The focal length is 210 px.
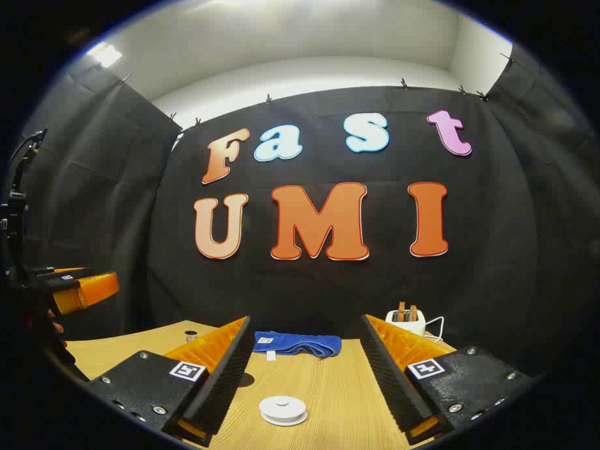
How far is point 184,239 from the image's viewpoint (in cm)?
86.9

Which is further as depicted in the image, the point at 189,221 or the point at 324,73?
the point at 324,73

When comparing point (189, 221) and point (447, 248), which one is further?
point (189, 221)

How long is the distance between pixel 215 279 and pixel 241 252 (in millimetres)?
184

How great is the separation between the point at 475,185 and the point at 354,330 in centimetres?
78.2

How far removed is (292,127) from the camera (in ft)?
2.926

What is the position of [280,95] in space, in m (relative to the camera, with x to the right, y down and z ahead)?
(-0.128, -0.943, 1.085)

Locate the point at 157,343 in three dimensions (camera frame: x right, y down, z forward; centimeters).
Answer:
(-51.5, 47.8, 48.6)

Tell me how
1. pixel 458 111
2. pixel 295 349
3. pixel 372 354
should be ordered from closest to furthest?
pixel 372 354
pixel 295 349
pixel 458 111

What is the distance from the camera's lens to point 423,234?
23.75 inches

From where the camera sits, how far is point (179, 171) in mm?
1020

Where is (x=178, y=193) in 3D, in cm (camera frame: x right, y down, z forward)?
(-65.2, -19.1, 96.0)

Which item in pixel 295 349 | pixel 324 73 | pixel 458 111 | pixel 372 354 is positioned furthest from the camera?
pixel 324 73

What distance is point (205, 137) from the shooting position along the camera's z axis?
1060 mm

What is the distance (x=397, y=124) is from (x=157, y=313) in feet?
5.247

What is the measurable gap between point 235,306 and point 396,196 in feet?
2.545

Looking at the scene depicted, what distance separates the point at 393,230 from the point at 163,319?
3.846ft

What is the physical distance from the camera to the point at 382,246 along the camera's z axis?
0.646 m

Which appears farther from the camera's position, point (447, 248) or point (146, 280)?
point (146, 280)

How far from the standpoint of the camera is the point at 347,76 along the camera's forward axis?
1031mm

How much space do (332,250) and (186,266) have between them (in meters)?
0.660

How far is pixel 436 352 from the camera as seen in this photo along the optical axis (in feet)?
0.234

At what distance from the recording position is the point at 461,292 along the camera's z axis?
0.529 m
